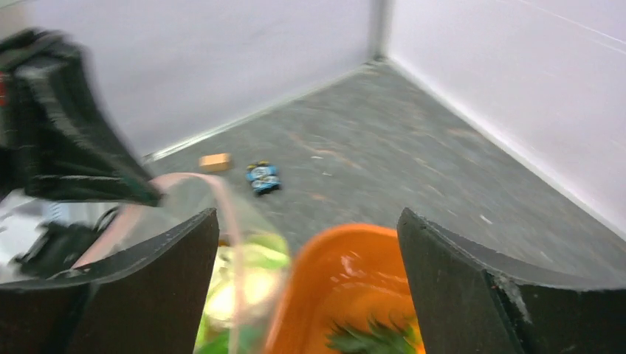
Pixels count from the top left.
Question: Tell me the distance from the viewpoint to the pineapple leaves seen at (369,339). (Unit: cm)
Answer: Measured from the camera, the pineapple leaves seen at (369,339) is 37.6cm away.

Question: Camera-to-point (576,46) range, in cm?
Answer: From the lens, point (576,46) is about 46.9cm away.

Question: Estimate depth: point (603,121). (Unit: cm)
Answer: Measured from the camera, point (603,121) is 48.0cm away.

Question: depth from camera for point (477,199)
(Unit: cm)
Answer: Point (477,199) has a depth from the camera of 56.0cm.

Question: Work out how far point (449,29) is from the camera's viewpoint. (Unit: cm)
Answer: The range from the camera to point (449,29) is 65.0cm.

